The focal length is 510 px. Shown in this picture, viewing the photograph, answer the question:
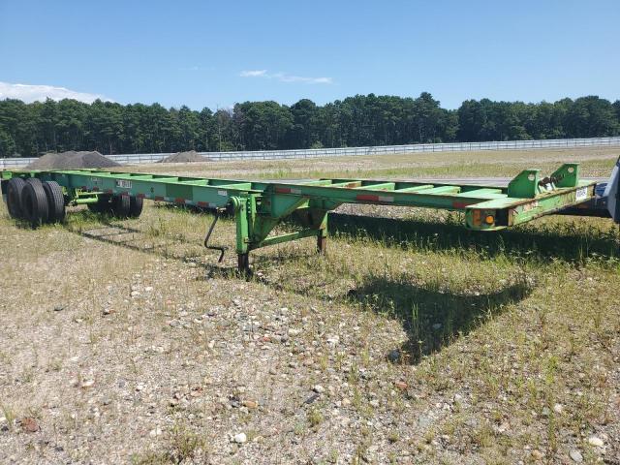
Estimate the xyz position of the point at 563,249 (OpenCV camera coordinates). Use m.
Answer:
(3.51, 0.24, 7.12)

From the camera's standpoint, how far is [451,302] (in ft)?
18.1

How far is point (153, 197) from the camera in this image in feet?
28.6

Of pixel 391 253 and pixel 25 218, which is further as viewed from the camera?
pixel 25 218

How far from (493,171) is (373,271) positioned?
55.7 ft

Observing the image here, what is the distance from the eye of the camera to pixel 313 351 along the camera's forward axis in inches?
183

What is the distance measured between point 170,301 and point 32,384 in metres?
2.01

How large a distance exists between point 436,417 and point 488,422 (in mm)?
343

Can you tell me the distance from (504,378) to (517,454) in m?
0.86

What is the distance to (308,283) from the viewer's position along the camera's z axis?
658cm

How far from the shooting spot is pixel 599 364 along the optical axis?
13.4 feet

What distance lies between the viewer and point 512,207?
436cm

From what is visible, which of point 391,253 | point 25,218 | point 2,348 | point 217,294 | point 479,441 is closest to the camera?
point 479,441

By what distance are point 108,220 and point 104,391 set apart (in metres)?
8.41

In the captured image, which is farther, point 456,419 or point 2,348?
point 2,348

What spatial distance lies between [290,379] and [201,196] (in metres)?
4.26

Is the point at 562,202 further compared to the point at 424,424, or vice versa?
the point at 562,202

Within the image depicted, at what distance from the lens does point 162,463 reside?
3141mm

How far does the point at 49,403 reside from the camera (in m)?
3.85

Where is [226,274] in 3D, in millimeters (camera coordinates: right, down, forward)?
(-1150, 578, 7043)

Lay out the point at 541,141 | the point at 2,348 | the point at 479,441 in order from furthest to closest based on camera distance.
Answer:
the point at 541,141
the point at 2,348
the point at 479,441

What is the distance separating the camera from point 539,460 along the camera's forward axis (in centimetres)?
307

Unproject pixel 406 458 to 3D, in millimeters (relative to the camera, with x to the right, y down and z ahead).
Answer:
(591, 1387, 3148)
